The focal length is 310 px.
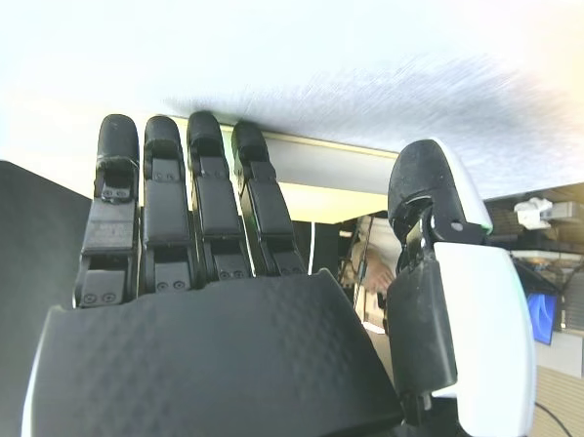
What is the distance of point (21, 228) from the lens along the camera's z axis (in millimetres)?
370

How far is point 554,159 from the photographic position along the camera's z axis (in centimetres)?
19.8

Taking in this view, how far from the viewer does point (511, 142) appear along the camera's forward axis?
0.585 ft

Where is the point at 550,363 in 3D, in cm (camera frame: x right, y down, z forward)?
(132.1, 73.5, 147.4)

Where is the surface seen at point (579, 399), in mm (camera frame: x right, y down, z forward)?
(1431, 892, 1392)

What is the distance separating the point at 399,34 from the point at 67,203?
450mm

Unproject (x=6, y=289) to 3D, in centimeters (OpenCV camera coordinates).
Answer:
(-34.2, 8.3, 35.5)

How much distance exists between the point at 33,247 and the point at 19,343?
11.9 cm

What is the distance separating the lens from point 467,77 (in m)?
0.120

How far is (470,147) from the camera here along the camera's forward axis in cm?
18.8

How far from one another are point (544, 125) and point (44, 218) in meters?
0.499

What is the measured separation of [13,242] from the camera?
0.363 m

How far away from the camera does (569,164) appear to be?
20.5 centimetres

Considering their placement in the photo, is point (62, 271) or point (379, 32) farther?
point (62, 271)

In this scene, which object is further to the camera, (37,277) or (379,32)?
(37,277)

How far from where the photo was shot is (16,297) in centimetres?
36.0

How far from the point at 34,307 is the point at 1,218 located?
114 mm

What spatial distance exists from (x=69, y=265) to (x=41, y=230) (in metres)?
0.055

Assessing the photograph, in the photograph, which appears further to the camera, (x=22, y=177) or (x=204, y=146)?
(x=22, y=177)

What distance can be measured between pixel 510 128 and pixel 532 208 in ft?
3.480

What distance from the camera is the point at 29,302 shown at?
369mm
